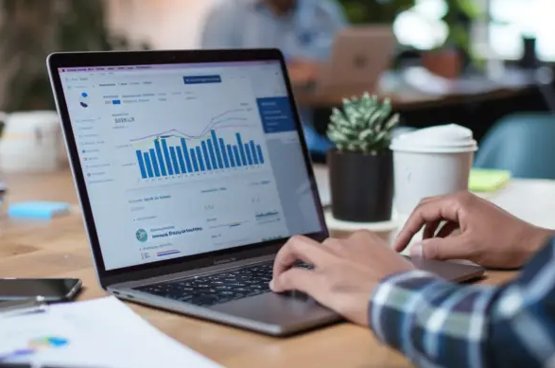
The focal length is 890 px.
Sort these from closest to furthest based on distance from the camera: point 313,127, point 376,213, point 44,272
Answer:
point 44,272
point 376,213
point 313,127

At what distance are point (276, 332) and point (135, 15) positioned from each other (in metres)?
4.50

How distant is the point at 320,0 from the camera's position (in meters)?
4.34

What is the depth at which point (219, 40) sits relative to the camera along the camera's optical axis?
4059 mm

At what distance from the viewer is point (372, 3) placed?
17.0ft

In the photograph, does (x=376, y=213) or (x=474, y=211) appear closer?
(x=474, y=211)

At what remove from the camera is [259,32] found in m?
4.09

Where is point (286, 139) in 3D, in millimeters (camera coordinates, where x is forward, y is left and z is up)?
(1176, -11, 59)

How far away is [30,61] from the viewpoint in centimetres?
433

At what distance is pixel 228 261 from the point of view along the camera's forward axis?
1.05m

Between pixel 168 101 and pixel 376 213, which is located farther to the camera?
pixel 376 213

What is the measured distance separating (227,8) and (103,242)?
10.6 feet

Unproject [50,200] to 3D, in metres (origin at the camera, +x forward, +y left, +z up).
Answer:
(1.55, 0.40, -0.03)

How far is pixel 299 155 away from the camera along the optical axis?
3.89 feet

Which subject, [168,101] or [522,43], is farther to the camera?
[522,43]

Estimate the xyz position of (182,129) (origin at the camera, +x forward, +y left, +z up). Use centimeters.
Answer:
(106, 11, 7)

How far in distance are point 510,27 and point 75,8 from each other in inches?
120

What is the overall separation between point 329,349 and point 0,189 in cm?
94

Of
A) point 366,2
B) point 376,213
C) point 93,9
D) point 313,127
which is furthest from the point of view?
point 366,2

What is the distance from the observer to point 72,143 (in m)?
0.96

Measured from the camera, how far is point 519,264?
105 centimetres

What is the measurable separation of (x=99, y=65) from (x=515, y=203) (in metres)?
0.76

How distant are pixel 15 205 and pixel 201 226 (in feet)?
1.74
